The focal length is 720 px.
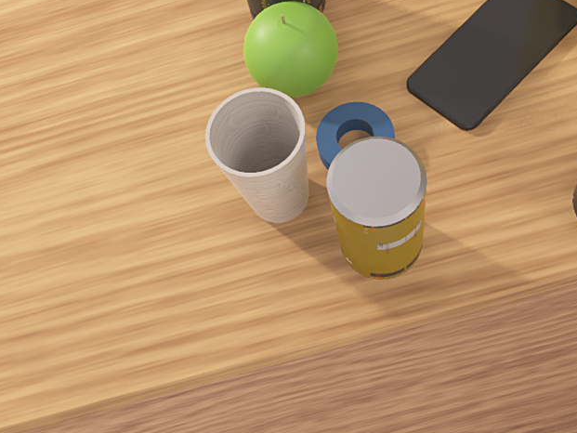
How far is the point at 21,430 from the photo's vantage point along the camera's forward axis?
0.59m

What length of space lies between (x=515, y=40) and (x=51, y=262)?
1.472 ft

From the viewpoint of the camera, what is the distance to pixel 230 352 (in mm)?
569

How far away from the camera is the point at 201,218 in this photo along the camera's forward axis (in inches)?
24.34

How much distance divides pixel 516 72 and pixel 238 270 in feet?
0.96

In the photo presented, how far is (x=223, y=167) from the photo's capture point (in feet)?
1.66

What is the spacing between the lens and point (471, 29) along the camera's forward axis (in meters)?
0.64

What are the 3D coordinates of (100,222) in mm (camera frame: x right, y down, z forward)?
(-165, 5, 631)

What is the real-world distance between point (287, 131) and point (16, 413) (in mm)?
313

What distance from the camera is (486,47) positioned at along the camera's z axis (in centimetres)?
63.2

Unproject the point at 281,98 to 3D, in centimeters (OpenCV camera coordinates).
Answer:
(-0.5, -8.6, 52.3)

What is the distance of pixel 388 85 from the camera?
0.64 m

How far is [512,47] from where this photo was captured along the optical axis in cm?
62.8

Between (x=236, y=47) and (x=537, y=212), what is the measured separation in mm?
312
